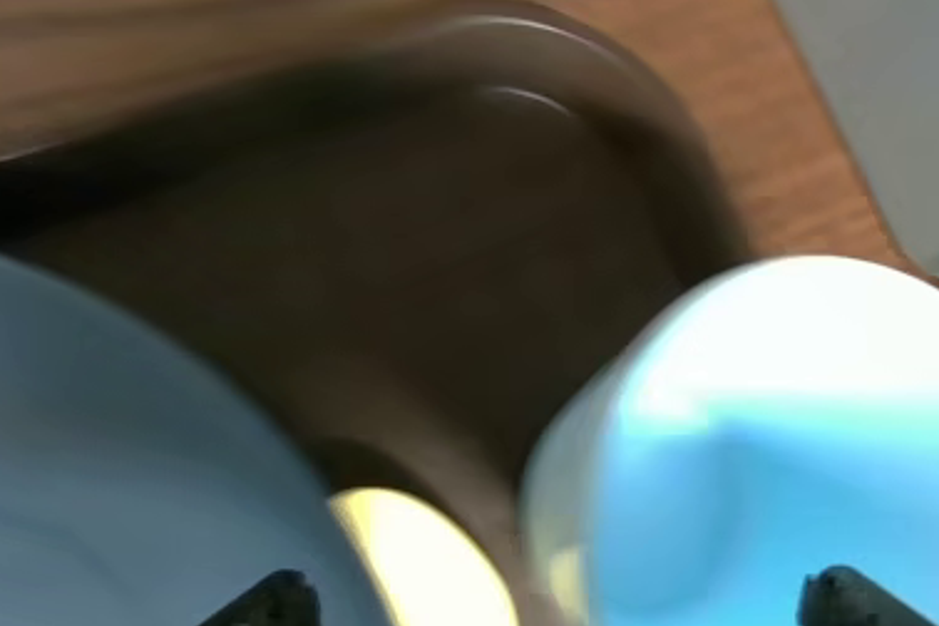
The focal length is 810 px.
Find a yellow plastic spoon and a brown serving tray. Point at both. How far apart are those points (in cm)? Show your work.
Yellow plastic spoon: pixel (440, 585), depth ~ 17.5 cm
Brown serving tray: pixel (403, 222), depth ~ 19.0 cm
Offset in the image plane ~ 8.1 cm
Depth offset = 19.0 - 17.5 = 1.5 cm
Distance = sqrt(offset in the image plane**2 + depth offset**2) = sqrt(8.1**2 + 1.5**2) = 8.2 cm
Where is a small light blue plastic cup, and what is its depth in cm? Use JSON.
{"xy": [915, 478], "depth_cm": 12.8}
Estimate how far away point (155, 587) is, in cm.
16.2
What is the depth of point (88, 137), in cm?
17.7
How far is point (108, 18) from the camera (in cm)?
18.3
